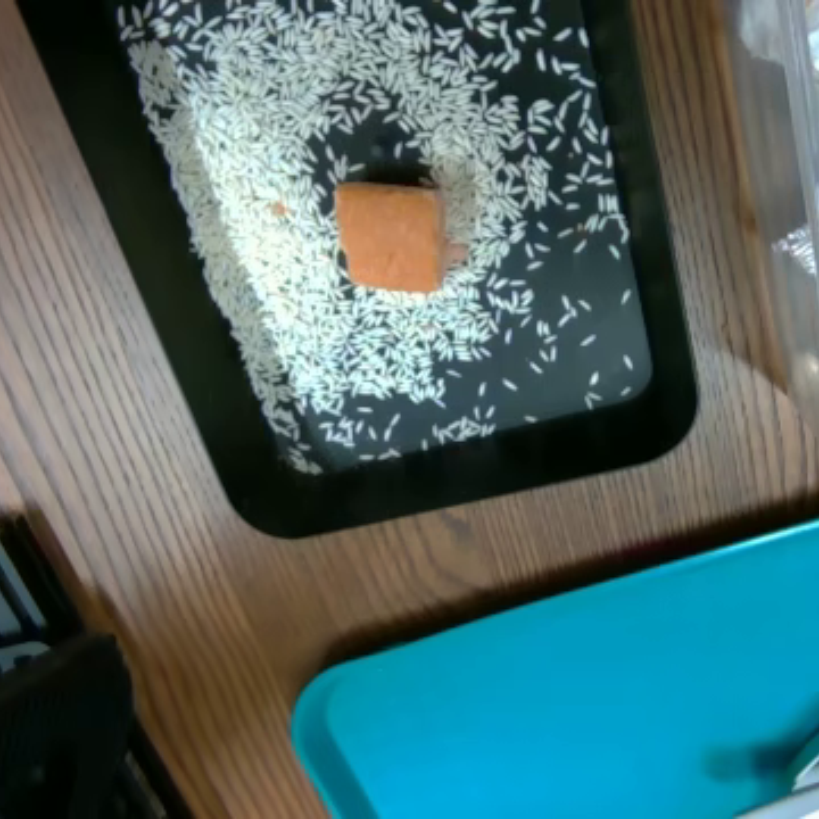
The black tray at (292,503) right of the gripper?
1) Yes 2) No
2
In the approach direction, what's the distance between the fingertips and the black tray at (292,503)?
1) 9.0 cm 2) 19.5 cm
2
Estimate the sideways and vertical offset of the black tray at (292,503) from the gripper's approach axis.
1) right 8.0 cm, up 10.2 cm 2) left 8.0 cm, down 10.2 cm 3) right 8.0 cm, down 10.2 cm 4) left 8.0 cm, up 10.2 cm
2
